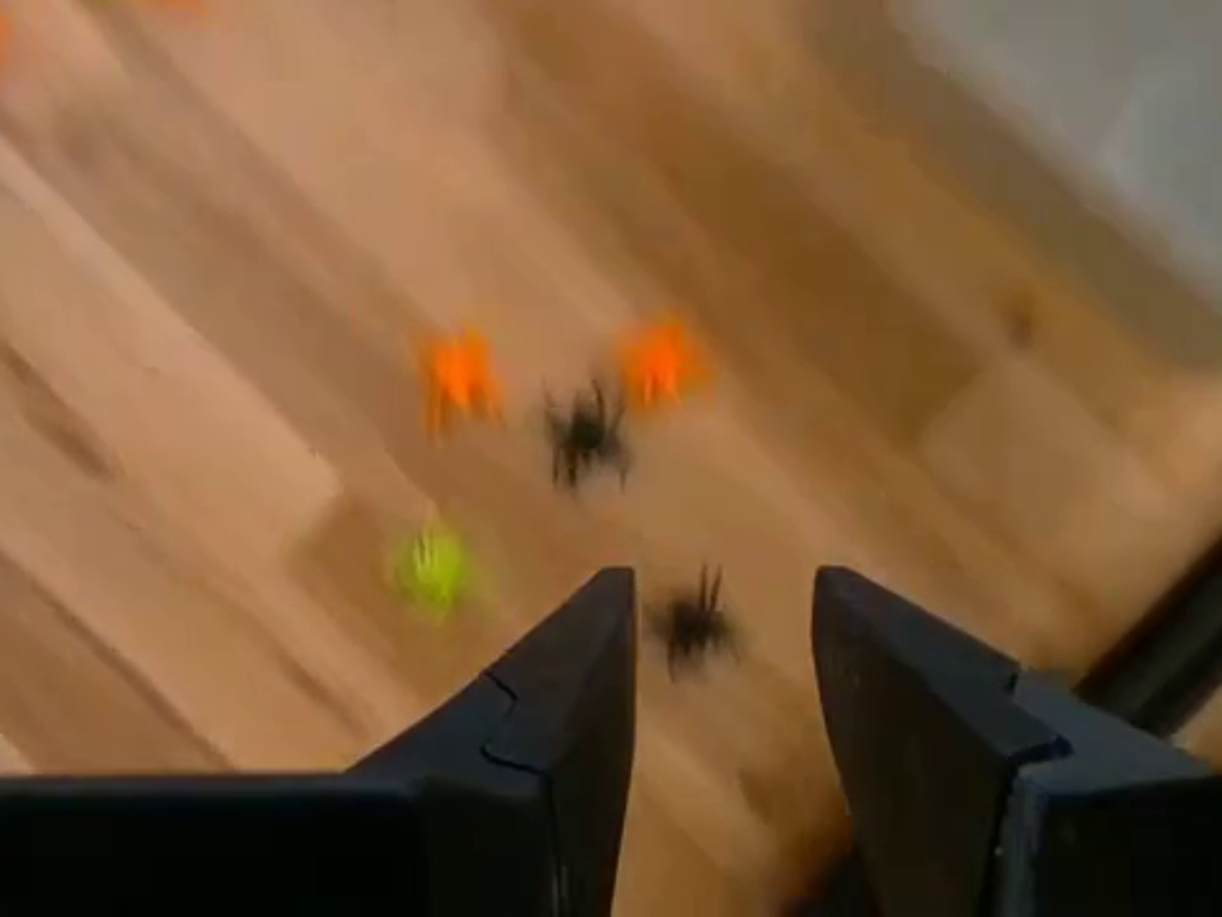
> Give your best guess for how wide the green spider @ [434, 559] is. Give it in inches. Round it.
Looks like 1 inch.
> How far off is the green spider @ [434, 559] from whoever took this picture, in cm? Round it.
Roughly 25 centimetres from the viewpoint.
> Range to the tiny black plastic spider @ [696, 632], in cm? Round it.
25 centimetres, roughly.
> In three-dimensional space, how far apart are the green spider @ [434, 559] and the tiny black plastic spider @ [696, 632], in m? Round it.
It's about 0.08 metres.
